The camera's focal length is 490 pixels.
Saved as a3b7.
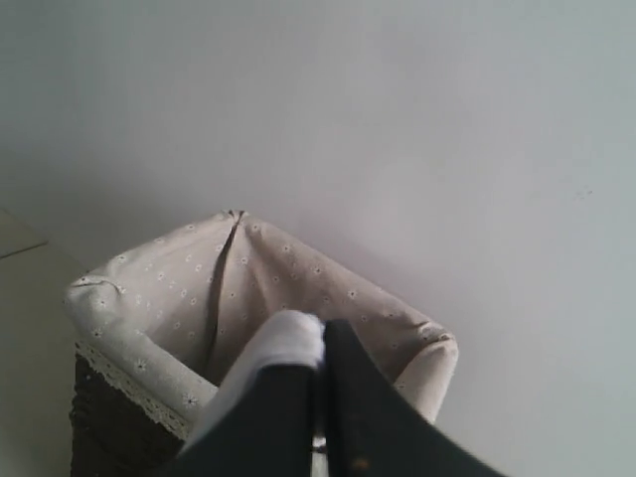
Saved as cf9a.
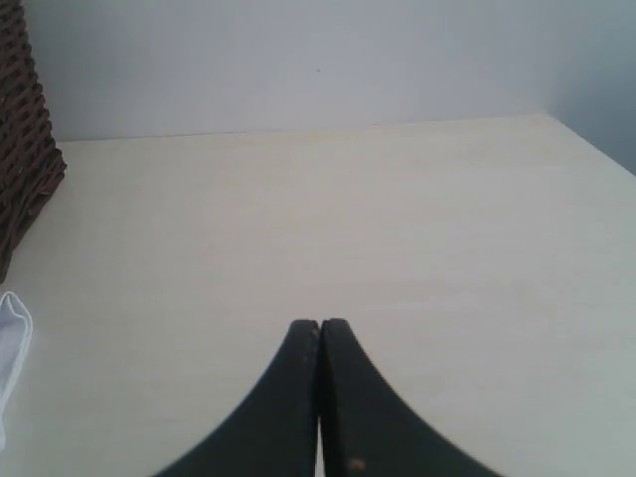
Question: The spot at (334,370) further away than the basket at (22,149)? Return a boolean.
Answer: False

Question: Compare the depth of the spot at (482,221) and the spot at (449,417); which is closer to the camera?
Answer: The spot at (449,417).

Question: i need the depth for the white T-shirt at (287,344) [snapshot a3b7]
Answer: 10.1 cm.

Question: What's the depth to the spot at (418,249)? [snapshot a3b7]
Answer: 57.8 cm.

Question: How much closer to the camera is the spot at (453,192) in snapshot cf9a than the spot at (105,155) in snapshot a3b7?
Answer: 27.5 cm.

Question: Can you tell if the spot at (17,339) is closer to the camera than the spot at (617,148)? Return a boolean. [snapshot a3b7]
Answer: False

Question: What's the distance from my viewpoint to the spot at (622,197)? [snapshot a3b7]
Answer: 46.0 cm.

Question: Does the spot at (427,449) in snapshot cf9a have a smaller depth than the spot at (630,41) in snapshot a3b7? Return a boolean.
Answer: True

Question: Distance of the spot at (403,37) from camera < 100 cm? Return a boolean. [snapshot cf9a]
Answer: True

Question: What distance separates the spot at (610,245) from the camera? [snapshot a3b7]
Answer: 47.7 cm.

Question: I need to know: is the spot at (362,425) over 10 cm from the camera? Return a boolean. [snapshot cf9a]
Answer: False

